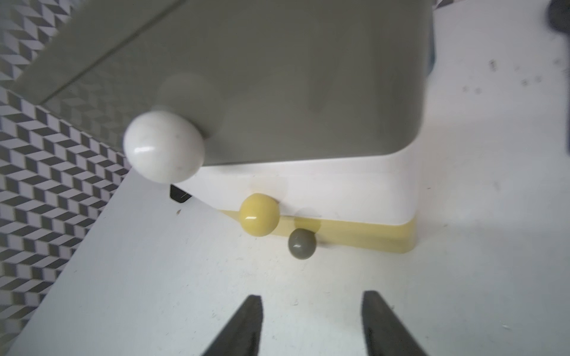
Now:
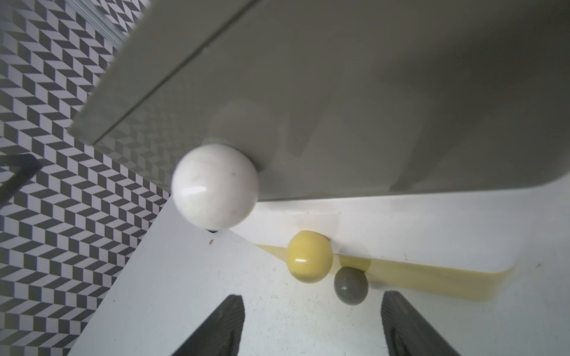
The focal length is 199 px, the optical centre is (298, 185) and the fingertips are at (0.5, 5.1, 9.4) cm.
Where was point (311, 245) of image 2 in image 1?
[261, 205]
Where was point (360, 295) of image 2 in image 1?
[309, 250]
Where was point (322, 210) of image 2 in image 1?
[264, 173]
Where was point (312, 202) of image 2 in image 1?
[255, 166]
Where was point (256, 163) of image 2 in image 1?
[202, 131]
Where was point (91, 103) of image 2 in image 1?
[36, 64]
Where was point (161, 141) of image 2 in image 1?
[119, 105]
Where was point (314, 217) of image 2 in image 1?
[260, 181]
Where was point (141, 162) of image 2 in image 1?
[95, 128]
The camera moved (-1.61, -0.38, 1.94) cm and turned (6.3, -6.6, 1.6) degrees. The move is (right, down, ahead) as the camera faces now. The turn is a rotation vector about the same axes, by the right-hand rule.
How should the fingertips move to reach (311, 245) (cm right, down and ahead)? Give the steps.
Match in image 1: (261, 205)
Lens distortion: small
With the camera's turn undone = (261, 205) rotated by (-6.3, 6.6, -1.6) degrees = (285, 228)
Disparity in x = 285 - 311 = -26 px
Pixels from centre = 285 - 298 = -13 px
Depth = (focal length * move right - pixels from centre * move ahead) / disparity = (199 * (-1.61) - (-13) * 1.94) / (-26) = (-320.39 - (-25.22)) / (-26) = -295.17 / (-26) = 11.4 cm
Right of the camera: about 0.7 cm
Down from the camera: about 3.2 cm
Offset = (right, down, depth) - fingertips = (0.7, 3.2, 11.4) - (0.5, 5.1, 9.4) = (0.2, -1.9, 2.0) cm
Would the fingertips close on that exact spot? no
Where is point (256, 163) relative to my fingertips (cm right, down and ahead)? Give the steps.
Match in image 1: (202, 131)
Lens distortion: small
With the camera's turn undone = (202, 131) rotated by (-6.3, 6.6, -1.6) degrees = (230, 158)
Disparity in x = 230 - 256 = -26 px
Pixels from centre = 230 - 298 = -68 px
Depth = (focal length * move right - pixels from centre * move ahead) / disparity = (199 * (-1.61) - (-68) * 1.94) / (-26) = (-320.39 - (-131.92)) / (-26) = -188.47 / (-26) = 7.2 cm
Right of the camera = (x - centre x) * depth / focal length = (256 - 298) * 7.2 / 199 = -1.5 cm
Down from the camera = (y - centre y) * depth / focal length = (163 - 185) * 7.2 / 199 = -0.8 cm
Offset = (right, down, depth) - fingertips = (-1.5, -0.8, 7.2) - (0.5, 5.1, 9.4) = (-2.0, -5.9, -2.2) cm
Would the fingertips close on that exact spot? no
